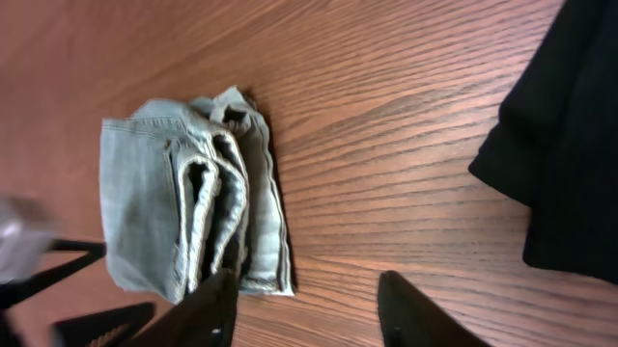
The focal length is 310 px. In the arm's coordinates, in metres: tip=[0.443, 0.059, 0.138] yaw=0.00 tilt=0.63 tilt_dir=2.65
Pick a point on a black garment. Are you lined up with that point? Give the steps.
Black garment: at (546, 160)
Going straight down, the gripper lands at: (420, 197)
Offset right in the image ≈ 0.066 m
Offset up in the image ≈ 0.032 m
Image right, in the arm's axes = (cos(yaw), sin(yaw)) = (cos(0.00), sin(0.00)) = (1.000, 0.000)
Image up, in the arm's axes = (-sin(yaw), cos(yaw)) = (0.000, 1.000)
Move = offset right × image right + offset up × image up = 0.066 × (1.000, 0.000) + 0.032 × (0.000, 1.000) = (0.066, 0.032) m
Target = tip + move = (0.443, 0.059) + (0.066, 0.032) = (0.509, 0.091) m
Length of the move = √(0.066² + 0.032²) = 0.073 m
Lined up (within 0.02 m)? 0.073 ≥ 0.02, so no
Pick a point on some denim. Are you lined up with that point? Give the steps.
Denim: at (191, 225)
Going straight down, the gripper lands at: (420, 197)
Offset right in the image ≈ -0.170 m
Offset up in the image ≈ -0.035 m
Image right, in the arm's axes = (cos(yaw), sin(yaw)) = (cos(0.00), sin(0.00)) = (1.000, 0.000)
Image up, in the arm's axes = (-sin(yaw), cos(yaw)) = (0.000, 1.000)
Move = offset right × image right + offset up × image up = -0.170 × (1.000, 0.000) + (-0.035) × (0.000, 1.000) = (-0.170, -0.035) m
Target = tip + move = (0.443, 0.059) + (-0.170, -0.035) = (0.273, 0.024) m
Length of the move = √((-0.170)² + (-0.035)²) = 0.174 m
Lined up (within 0.02 m)? 0.174 ≥ 0.02, so no
